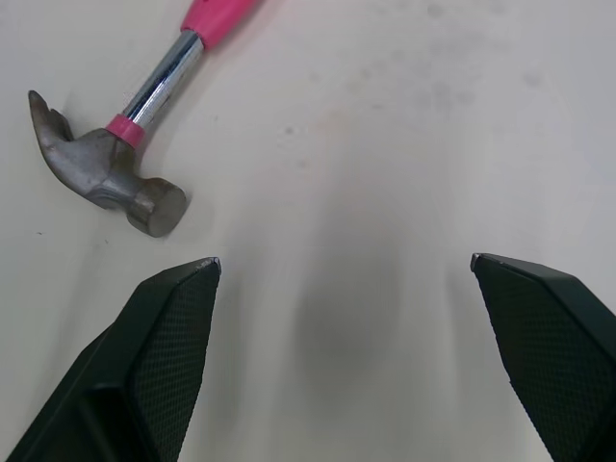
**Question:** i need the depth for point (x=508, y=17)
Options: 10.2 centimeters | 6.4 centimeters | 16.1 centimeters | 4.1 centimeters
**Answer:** 16.1 centimeters

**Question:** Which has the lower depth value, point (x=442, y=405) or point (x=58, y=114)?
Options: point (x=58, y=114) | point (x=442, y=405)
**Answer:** point (x=442, y=405)

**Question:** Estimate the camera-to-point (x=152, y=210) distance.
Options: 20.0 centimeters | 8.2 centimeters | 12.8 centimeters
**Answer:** 12.8 centimeters

